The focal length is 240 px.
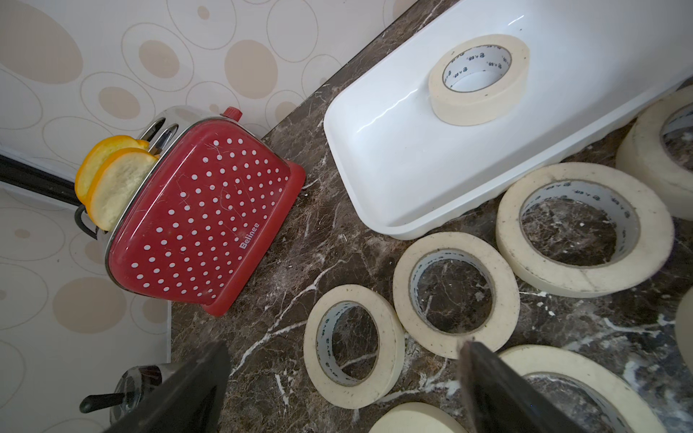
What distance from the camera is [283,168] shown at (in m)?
0.397

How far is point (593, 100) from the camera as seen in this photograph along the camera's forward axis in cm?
27.6

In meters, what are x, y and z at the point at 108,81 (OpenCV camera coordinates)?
(-0.419, -0.225, 0.432)

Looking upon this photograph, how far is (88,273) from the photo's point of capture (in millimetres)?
472

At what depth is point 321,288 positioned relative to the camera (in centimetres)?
35.2

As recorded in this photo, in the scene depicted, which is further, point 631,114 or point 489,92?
point 489,92

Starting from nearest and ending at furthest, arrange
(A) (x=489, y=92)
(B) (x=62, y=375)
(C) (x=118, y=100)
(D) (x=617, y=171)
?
(D) (x=617, y=171), (A) (x=489, y=92), (B) (x=62, y=375), (C) (x=118, y=100)

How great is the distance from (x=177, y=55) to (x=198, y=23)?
0.067m

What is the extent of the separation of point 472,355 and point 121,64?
625 mm

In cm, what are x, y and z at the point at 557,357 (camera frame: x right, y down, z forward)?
(16.8, 10.4, 19.1)

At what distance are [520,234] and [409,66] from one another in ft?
0.914

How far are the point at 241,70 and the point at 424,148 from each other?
0.403m

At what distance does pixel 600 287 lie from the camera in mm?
194

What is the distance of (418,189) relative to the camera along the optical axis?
0.336m

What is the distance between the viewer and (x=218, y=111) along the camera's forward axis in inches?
20.93

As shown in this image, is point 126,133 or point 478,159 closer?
point 478,159

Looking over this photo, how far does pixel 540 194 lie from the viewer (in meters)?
0.250
